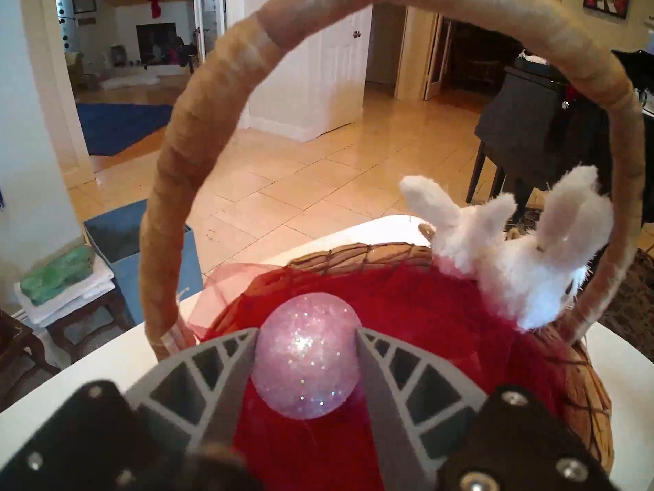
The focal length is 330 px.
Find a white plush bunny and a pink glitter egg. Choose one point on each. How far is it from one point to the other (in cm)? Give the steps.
White plush bunny: pixel (468, 231), depth ~ 20.4 cm
Pink glitter egg: pixel (306, 368), depth ~ 11.6 cm
Difference in the image plane ~ 11.3 cm
Depth difference = 20.4 - 11.6 = 8.8 cm
Total distance = sqrt(difference in the image plane**2 + depth difference**2) = sqrt(11.3**2 + 8.8**2) = 14.3 cm
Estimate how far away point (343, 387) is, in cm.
11.7
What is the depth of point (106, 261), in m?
1.120
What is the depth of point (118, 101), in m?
4.067
